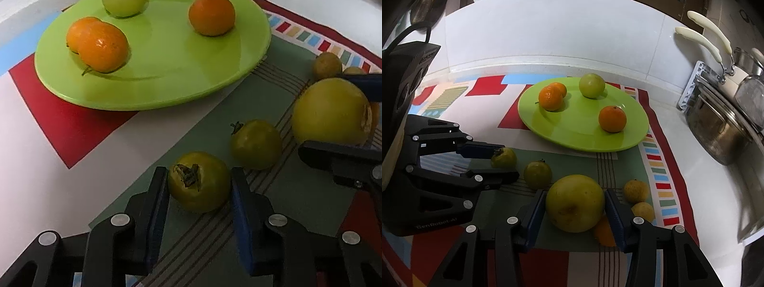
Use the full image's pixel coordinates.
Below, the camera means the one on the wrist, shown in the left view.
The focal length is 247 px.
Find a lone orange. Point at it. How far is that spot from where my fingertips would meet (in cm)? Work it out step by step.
Where the fingertips would meet: at (197, 175), depth ≈ 13.1 cm
Lone orange: at (212, 15), depth ≈ 19.8 cm
Ahead = object depth - fingertip depth = 19.8 - 13.1 = 6.7 cm
Right of the fingertips ≈ 1.2 cm
Down from the fingertips ≈ -11.6 cm
Total distance = √(ahead² + right² + down²) = √(6.7² + 1.2² + (-11.6)²) = 13.4 cm
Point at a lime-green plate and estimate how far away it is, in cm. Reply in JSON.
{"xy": [233, 76], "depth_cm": 16.2}
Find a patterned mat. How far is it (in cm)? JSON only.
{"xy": [0, 143], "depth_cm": 14.6}
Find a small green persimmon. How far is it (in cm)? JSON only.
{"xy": [199, 181], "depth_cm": 10.3}
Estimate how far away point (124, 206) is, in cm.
12.5
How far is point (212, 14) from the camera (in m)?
0.198
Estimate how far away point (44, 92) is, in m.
0.180
